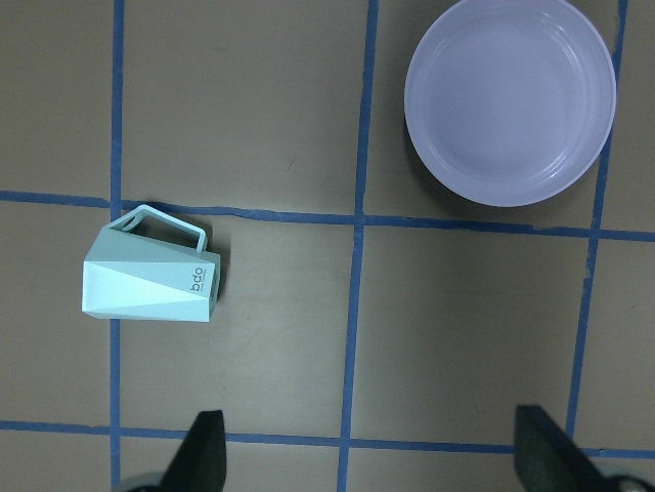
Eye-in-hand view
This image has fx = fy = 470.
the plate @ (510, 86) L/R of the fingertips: right
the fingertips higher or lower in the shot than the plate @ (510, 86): lower
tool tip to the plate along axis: 324 mm
